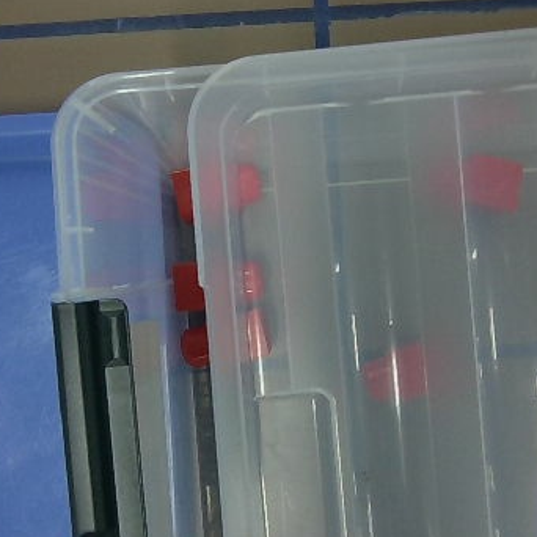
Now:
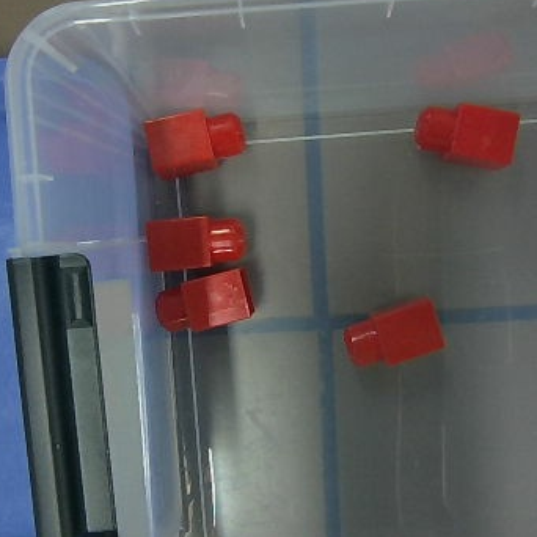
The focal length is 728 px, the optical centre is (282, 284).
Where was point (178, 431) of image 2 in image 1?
[200, 462]
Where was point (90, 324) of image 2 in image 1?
[126, 362]
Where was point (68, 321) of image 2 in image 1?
[106, 359]
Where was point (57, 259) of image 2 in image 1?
[97, 304]
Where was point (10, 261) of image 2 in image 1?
[54, 305]
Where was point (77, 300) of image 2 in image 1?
[115, 341]
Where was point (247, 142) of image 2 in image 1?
[266, 189]
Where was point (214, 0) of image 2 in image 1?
[241, 70]
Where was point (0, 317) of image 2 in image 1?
[33, 354]
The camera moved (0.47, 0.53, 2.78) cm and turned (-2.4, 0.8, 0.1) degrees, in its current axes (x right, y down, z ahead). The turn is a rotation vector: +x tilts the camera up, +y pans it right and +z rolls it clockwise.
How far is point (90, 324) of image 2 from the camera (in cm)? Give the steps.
Match in image 1: (126, 362)
Lens distortion: small
Without the rotation = (126, 362) rotated by (2.4, -0.8, -0.1) degrees = (116, 332)
Parallax in x = 116 − 90 = 26 px
Pixels from centre = 116 − 282 = -166 px
Depth = (focal length × move right − pixels from centre × move ahead) ÷ parallax = (728 × 0.47 − (-166) × 2.78) ÷ 26 = (342.16 − (-461.48)) ÷ 26 = 803.64 ÷ 26 = 30.9 cm
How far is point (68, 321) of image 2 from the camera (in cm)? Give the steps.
Match in image 1: (106, 359)
Lens distortion: small
Without the rotation = (106, 359) rotated by (2.4, -0.8, -0.1) degrees = (96, 329)
Parallax in x = 96 − 68 = 28 px
Pixels from centre = 96 − 282 = -186 px
Depth = (focal length × move right − pixels from centre × move ahead) ÷ parallax = (728 × 0.47 − (-186) × 2.78) ÷ 28 = (342.16 − (-517.08)) ÷ 28 = 859.24 ÷ 28 = 30.7 cm
